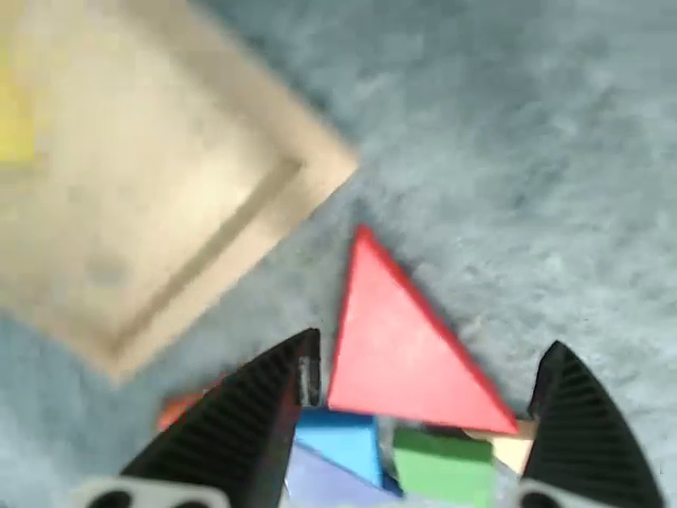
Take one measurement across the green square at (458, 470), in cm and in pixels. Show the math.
Physical size ≈ 3.4 cm
Edges: (395, 460), (493, 476)
Size in the image = √((493 − 395)² + (476 − 460)²) = 99 px
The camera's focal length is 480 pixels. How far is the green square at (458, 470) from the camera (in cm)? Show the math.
Depth = focal length × physical size / size in the image = 480 × 3.4 / 99 = 16.5 cm
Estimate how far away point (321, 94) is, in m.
0.120
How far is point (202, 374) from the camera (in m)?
0.175
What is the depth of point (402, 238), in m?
0.139
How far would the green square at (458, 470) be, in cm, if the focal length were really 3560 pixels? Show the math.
Depth = focal length × physical size / size in the image = 3560 × 3.4 / 99 = 122.3 cm
